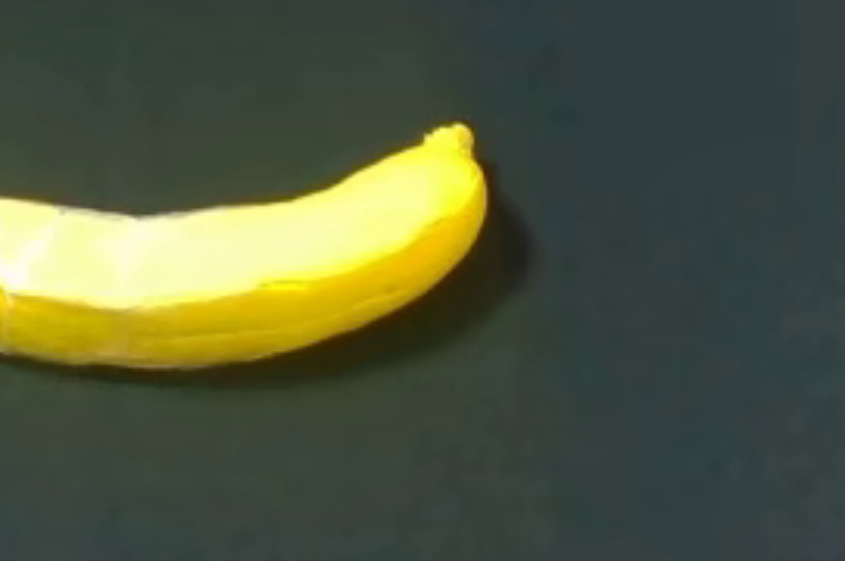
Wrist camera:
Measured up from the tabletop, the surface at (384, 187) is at 3.5 cm.
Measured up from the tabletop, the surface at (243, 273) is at 3.4 cm.
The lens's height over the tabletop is 36.5 cm.
